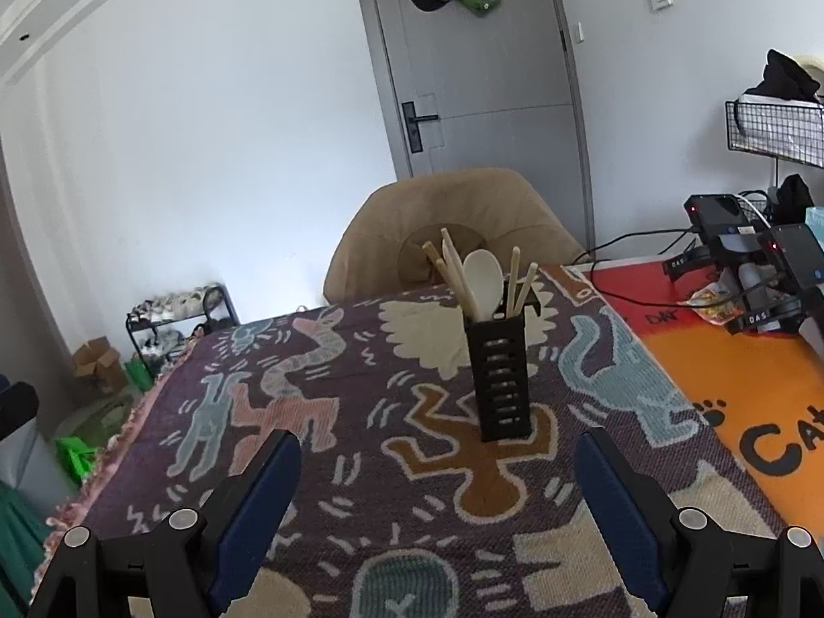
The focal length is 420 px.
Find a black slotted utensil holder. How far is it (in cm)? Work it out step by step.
Location: (495, 342)
Edges: (472, 373), (527, 368)
Size in the image = sqrt((527 - 472)^2 + (373 - 368)^2) = 55 px
True size: about 4.6 cm
Depth = focal length * true size / size in the image = 420 * 4.6 / 55 = 35.1 cm
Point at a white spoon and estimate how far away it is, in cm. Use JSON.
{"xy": [484, 276], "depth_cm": 33.7}
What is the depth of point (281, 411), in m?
0.46
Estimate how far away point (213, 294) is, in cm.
186.9
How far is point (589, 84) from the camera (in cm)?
145.6
